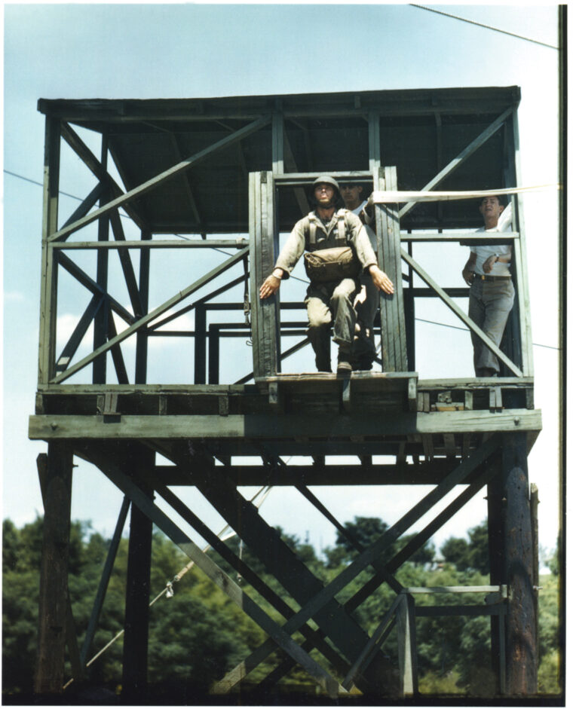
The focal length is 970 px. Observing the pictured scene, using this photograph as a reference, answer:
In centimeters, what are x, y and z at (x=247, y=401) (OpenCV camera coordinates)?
(-42, 51, 1050)

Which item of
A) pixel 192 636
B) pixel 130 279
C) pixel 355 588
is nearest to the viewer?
pixel 130 279

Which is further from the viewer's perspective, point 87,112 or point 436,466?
point 436,466

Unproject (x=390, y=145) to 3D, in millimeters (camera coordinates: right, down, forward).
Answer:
(1369, -2738, 12719)

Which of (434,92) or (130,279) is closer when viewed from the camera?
(434,92)

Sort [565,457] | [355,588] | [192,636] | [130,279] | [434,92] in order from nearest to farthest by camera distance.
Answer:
[565,457] < [434,92] < [130,279] < [192,636] < [355,588]

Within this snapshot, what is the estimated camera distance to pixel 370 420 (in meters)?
10.3

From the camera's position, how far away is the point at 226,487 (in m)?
12.0

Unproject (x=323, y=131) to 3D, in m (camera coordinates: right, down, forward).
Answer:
(0.47, -2.82, 12.26)

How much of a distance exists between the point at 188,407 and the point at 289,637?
272cm

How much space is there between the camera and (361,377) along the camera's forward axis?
9.56 metres

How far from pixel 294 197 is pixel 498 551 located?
18.6ft

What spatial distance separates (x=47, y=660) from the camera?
10.2 metres

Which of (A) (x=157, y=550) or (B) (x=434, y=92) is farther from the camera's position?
(A) (x=157, y=550)

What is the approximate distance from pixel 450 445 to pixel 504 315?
1.83 m

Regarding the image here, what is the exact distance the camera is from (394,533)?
1063 cm

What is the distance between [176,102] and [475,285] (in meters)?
4.10

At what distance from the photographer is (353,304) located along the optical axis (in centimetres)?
992

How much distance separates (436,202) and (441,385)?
430 centimetres

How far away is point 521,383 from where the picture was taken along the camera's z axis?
33.9ft

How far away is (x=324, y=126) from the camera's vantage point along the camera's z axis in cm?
1213

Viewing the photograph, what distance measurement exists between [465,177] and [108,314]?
17.0ft

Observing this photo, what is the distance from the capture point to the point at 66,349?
10.7 metres
